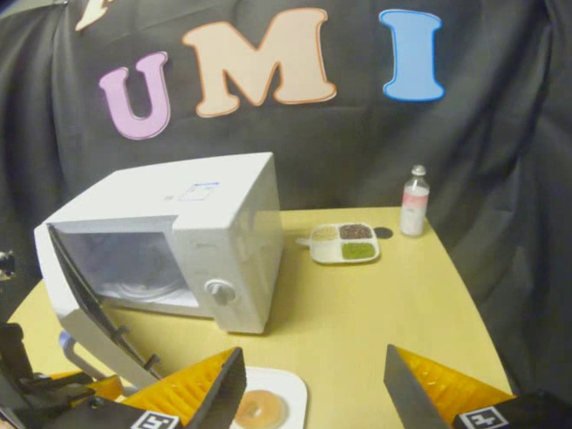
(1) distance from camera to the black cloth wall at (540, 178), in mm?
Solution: 542 mm.
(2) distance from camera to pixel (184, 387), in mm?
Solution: 92 mm.
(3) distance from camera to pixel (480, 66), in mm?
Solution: 492 mm.
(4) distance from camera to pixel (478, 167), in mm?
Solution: 654 mm.
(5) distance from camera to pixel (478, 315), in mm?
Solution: 373 mm.
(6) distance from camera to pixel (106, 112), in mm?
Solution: 678 mm.
